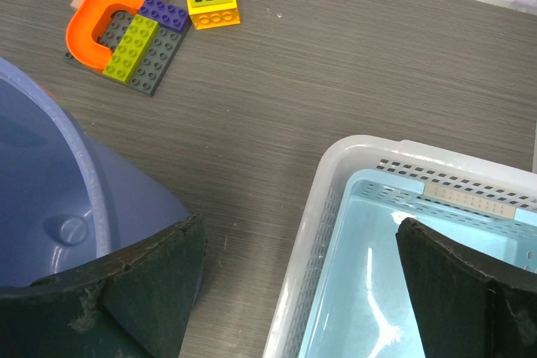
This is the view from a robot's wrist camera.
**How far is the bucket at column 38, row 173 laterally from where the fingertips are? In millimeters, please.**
259 millimeters to the left.

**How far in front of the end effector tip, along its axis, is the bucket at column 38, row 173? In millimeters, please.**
129 millimeters.

